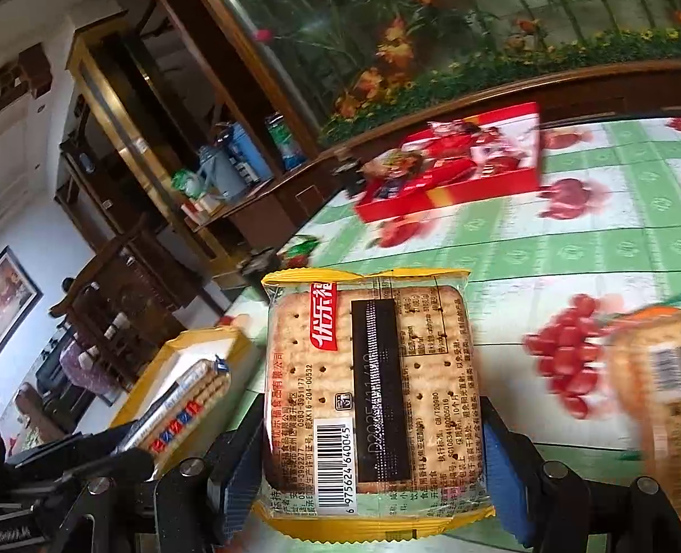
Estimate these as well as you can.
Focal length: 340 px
which is deeper the spot at 462,176 or the spot at 613,74
Answer in a sentence. Answer: It would be the spot at 613,74.
Can you tell if the spot at 596,380 is more than 30 centimetres away from the camera? Yes or no? Answer: no
is the spot at 372,124 further away than 70 centimetres from cam
Yes or no? Answer: yes
